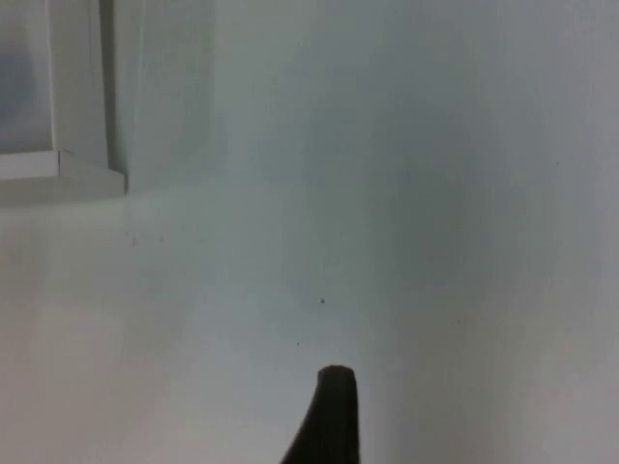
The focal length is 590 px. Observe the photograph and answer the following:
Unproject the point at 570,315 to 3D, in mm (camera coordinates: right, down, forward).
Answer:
(139, 35, 315)

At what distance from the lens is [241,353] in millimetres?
329

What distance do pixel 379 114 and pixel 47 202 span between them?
0.20 meters

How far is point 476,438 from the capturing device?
0.31 meters

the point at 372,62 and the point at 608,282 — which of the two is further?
the point at 372,62

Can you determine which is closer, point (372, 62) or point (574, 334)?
point (574, 334)

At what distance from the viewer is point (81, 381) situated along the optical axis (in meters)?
0.34

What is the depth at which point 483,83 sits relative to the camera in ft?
1.09

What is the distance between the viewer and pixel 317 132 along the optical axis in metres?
0.34

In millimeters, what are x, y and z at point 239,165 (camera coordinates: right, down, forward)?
(-40, -48, 340)

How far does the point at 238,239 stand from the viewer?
336 millimetres

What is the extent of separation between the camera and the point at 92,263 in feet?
1.12

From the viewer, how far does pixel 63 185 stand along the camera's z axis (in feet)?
0.94

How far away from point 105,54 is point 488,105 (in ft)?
0.74

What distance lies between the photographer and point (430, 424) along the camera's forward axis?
316mm

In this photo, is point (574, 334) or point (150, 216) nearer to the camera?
point (574, 334)

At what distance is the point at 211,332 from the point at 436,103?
0.593 ft

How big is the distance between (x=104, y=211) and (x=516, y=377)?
0.812 ft

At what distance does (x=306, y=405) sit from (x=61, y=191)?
0.18m

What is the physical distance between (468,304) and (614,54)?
0.526 feet

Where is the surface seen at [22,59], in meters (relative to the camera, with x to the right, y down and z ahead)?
(-0.172, -0.115, 0.359)
